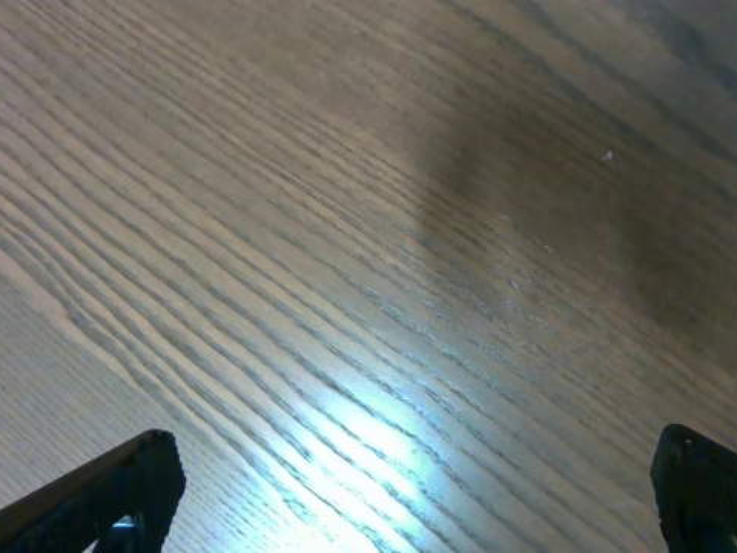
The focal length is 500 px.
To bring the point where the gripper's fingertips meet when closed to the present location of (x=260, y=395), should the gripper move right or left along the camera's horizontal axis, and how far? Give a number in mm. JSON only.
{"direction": "left", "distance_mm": 50}

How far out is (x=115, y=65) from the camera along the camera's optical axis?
8.59 inches

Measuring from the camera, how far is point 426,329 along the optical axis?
0.189 m

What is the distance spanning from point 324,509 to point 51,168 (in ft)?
0.616

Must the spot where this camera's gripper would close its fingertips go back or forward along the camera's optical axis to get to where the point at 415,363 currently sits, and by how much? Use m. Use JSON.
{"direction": "forward", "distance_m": 0.096}

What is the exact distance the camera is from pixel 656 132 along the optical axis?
167mm

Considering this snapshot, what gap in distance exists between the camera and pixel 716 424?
16.6 cm

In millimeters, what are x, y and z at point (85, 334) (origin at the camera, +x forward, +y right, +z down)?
(226, -123, 25)

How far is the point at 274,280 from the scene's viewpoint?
0.669 ft

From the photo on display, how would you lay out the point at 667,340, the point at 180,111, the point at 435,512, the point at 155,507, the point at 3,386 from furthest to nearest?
the point at 3,386, the point at 180,111, the point at 435,512, the point at 667,340, the point at 155,507

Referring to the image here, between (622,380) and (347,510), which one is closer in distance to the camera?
(622,380)

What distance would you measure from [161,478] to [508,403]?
0.129 metres

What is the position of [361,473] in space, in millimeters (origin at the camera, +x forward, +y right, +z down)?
(198, -2, 78)

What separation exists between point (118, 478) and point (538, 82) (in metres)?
0.173

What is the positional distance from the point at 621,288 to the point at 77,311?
224 millimetres

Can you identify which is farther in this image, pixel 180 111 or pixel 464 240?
pixel 180 111

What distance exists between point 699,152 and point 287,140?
5.96 inches

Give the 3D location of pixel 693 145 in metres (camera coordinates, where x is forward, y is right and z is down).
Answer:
(0.165, 0.113, -0.046)

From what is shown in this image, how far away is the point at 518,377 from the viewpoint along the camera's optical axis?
0.182m

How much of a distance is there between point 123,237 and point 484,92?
0.160 meters

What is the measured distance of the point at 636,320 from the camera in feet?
0.561

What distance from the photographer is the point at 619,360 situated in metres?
0.173

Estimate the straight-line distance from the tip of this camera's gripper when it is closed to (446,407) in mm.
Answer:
98

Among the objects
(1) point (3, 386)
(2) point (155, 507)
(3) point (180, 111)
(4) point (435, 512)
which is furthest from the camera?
(1) point (3, 386)

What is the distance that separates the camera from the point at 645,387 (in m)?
0.171

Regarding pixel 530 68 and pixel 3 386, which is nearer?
pixel 530 68

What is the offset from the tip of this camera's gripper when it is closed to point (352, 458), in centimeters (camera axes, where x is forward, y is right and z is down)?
(10.3, -1.2, 3.8)
